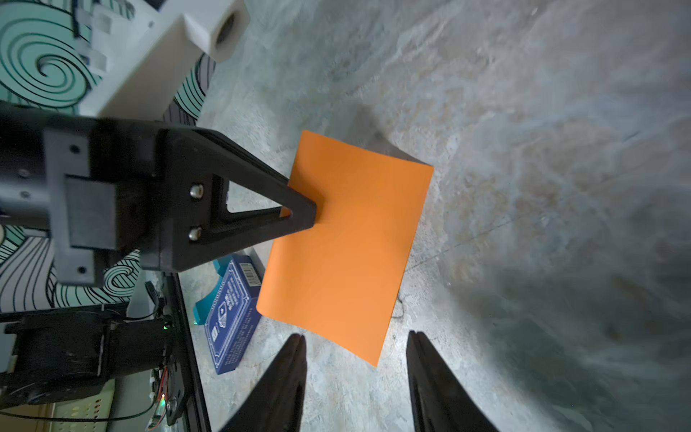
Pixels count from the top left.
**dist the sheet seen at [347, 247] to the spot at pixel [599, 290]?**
11.5 centimeters

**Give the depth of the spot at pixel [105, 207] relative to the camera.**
10.4 centimeters

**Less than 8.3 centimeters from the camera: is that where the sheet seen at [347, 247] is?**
no

